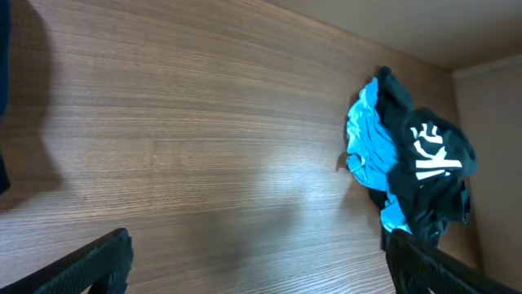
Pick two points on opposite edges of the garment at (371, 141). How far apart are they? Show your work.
Physical size: about 24.8 cm
Edge pixels: (371, 81), (371, 188)
Size in pixels = 188 - 81 = 107 px
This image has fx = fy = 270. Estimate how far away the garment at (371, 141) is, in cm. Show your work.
Depth = focal length * physical size / size in pixels = 270 * 24.8 / 107 = 62.6 cm
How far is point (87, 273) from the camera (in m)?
0.07
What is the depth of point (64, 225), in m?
0.30
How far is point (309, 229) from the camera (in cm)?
48.2
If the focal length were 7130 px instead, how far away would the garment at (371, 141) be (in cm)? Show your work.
Depth = focal length * physical size / size in pixels = 7130 * 24.8 / 107 = 1652.6 cm
